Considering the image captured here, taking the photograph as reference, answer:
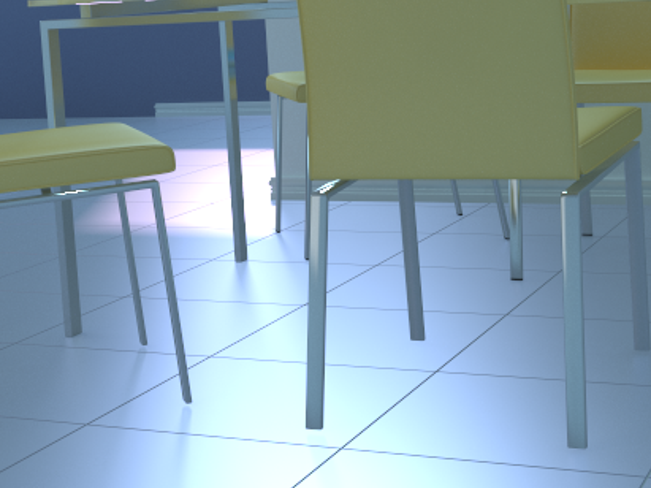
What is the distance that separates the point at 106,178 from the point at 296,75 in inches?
51.5

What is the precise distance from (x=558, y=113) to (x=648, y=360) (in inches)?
21.9

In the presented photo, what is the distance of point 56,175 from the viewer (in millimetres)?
1926

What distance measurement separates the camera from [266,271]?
2927 millimetres

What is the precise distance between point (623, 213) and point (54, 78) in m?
1.52

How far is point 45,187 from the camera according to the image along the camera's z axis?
1.93 meters

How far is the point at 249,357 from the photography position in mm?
2279

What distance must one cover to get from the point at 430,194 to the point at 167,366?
154 centimetres

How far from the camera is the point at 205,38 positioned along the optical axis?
6.36 meters

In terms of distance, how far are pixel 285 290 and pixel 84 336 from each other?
0.44 m

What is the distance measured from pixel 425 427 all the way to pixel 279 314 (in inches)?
28.0

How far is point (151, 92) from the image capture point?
257 inches

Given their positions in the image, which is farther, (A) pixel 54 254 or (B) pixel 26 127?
(B) pixel 26 127

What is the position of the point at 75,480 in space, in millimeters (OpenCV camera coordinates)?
(-309, 290, 1763)

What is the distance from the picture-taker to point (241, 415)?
1979 mm

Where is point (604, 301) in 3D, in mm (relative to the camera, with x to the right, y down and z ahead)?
(492, 101, 2499)

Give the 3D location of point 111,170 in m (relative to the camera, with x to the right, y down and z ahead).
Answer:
(-0.30, -0.10, 1.94)

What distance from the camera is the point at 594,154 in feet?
5.96

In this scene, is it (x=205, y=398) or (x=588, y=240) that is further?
(x=588, y=240)

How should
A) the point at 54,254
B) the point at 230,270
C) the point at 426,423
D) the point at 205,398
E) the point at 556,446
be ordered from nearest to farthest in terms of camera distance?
the point at 556,446, the point at 426,423, the point at 205,398, the point at 230,270, the point at 54,254

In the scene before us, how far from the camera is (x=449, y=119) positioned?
1763 mm

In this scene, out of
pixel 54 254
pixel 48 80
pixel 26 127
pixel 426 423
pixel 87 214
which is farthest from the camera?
pixel 26 127

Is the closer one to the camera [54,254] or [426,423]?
[426,423]
